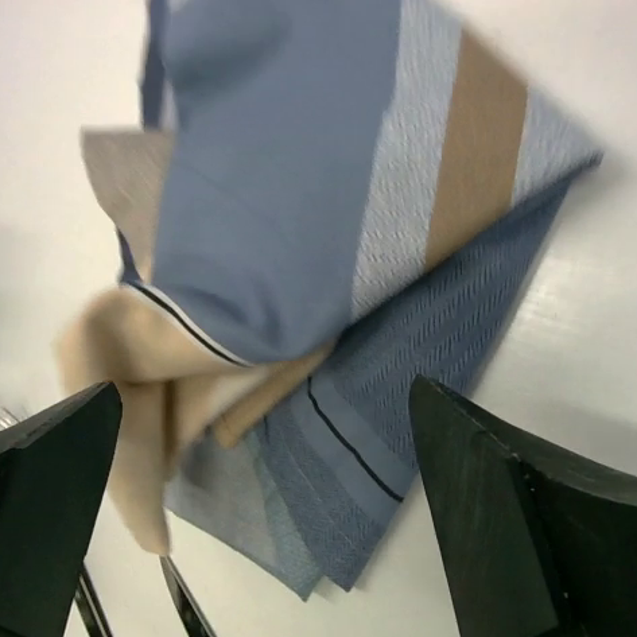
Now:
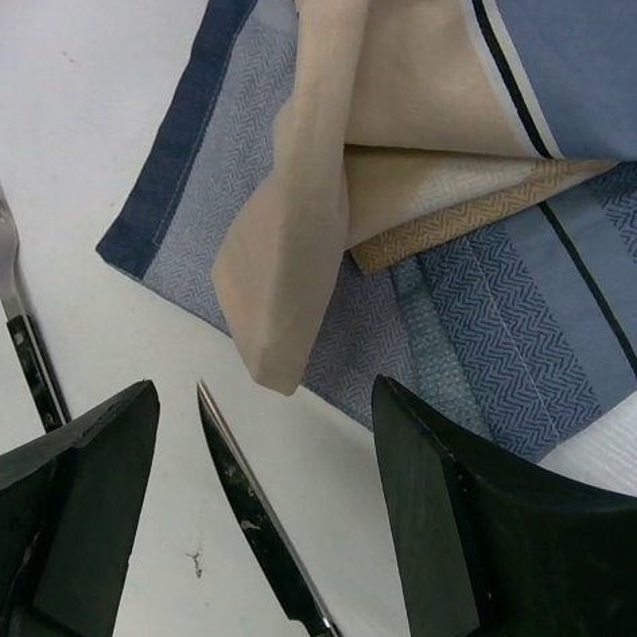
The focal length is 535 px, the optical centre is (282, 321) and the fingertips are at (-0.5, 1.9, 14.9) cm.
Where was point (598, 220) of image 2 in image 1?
[329, 388]
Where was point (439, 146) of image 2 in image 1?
[195, 374]
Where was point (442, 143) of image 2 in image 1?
[193, 373]
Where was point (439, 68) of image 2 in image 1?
[158, 339]
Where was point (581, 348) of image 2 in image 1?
[345, 480]
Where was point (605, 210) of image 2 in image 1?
[331, 380]
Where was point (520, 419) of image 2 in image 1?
[325, 541]
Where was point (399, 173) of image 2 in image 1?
[199, 388]
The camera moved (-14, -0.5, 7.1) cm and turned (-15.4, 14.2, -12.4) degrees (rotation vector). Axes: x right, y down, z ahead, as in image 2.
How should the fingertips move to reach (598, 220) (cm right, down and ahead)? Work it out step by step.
Match in image 1: (329, 388)
Lens distortion: small
Corrected for the turn = (329, 388) rotated by (15.4, -14.2, 12.4) degrees = (196, 238)
Shift in x = 196 − 598 = -402 px
Pixels from centre = 196 − 282 = -86 px
Depth = (focal length × move right − pixels from centre × move ahead) / shift = (535 × (-14) − (-86) × 7.1) / (-402) = (-7490 − (-610.6)) / (-402) = -6879.4 / (-402) = 17.1 cm
Right of the camera = (x − centre x) × depth / focal length = (598 − 282) × 17.1 / 535 = 10.1 cm
Down from the camera = (y − centre y) × depth / focal length = (220 − 321) × 17.1 / 535 = -3.2 cm
Offset = (right, down, depth) − fingertips = (10.1, -3.2, 17.1) − (-0.5, 1.9, 14.9) = (10.6, -5.1, 2.2) cm
Is that point where the fingertips would close? no
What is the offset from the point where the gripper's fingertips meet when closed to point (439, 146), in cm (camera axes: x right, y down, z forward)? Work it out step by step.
Match in image 1: (195, 374)
Lens distortion: small
Corrected for the turn = (195, 374) rotated by (15.4, -14.2, 12.4) degrees = (54, 191)
Shift in x = 54 − 439 = -385 px
Pixels from centre = 54 − 282 = -228 px
Depth = (focal length × move right − pixels from centre × move ahead) / shift = (535 × (-14) − (-228) × 7.1) / (-385) = (-7490 − (-1618.8)) / (-385) = -5871.2 / (-385) = 15.2 cm
Right of the camera = (x − centre x) × depth / focal length = (439 − 282) × 15.2 / 535 = 4.5 cm
Down from the camera = (y − centre y) × depth / focal length = (146 − 321) × 15.2 / 535 = -5.0 cm
Offset = (right, down, depth) − fingertips = (4.5, -5.0, 15.2) − (-0.5, 1.9, 14.9) = (5.0, -6.9, 0.3) cm
Is that point where the fingertips would close? no
